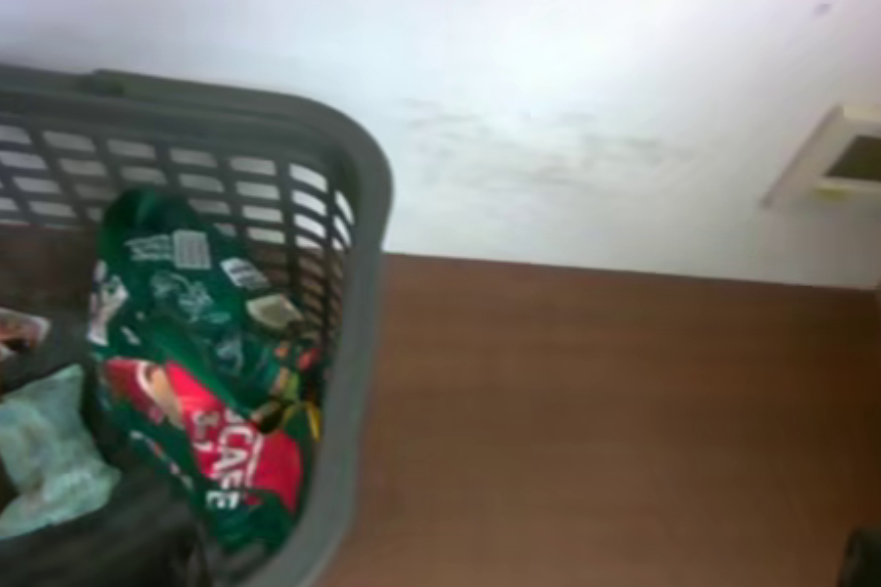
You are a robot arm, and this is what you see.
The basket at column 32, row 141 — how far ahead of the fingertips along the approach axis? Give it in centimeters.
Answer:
32.2
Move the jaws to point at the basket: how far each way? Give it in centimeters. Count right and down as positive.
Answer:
[-30.4, -1.2]
